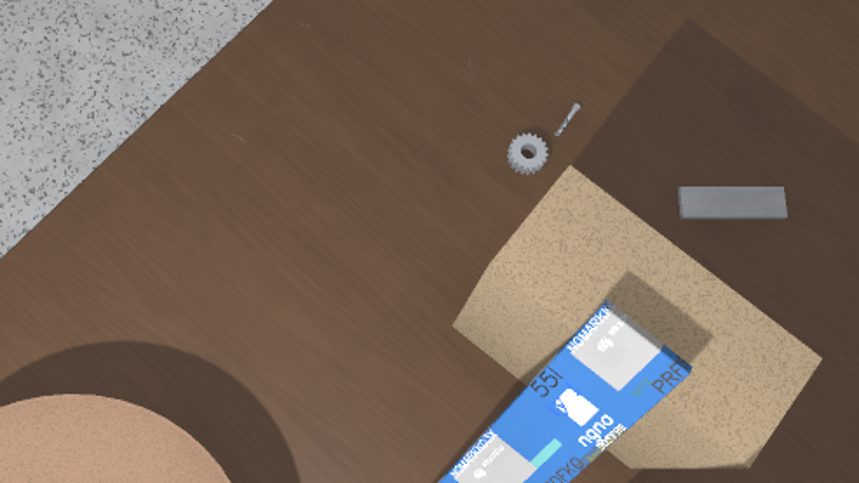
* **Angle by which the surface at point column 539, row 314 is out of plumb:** 1°
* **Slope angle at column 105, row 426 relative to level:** 46°
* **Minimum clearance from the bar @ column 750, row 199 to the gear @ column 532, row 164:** 9 cm
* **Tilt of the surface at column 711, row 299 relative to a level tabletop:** 0°
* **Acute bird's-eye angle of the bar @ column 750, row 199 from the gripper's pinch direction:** 0°
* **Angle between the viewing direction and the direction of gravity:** 17°
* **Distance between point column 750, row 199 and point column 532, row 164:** 14 cm
